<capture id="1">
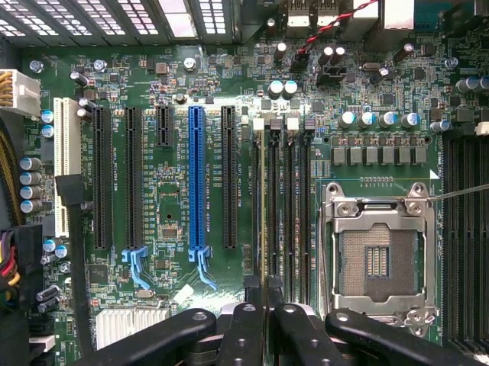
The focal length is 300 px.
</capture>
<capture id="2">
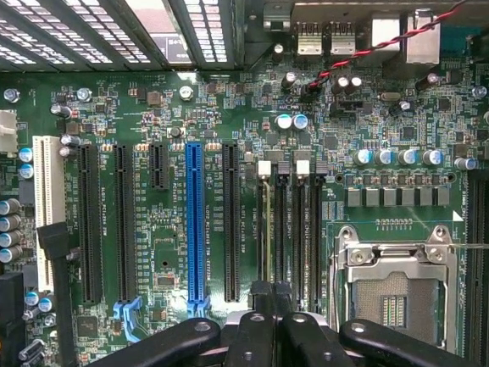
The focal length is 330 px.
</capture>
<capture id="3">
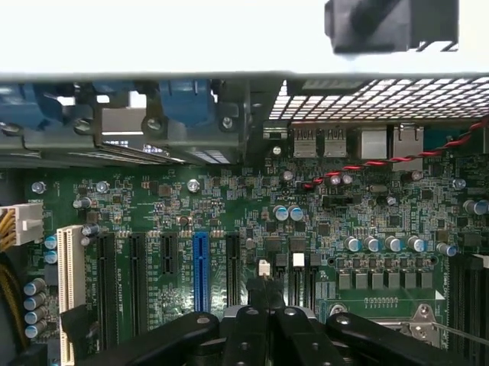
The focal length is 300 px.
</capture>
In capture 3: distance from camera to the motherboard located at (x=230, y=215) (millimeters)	194
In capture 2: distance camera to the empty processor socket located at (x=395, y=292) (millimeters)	195
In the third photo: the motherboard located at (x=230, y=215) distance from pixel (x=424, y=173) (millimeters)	128
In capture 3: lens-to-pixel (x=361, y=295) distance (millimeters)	195
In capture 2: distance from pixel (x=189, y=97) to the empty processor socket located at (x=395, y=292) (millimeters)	166
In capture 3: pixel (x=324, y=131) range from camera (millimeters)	176
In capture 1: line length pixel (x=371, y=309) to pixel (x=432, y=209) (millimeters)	76
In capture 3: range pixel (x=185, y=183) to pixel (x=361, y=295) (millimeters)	135
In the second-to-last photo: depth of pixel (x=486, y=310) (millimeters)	197
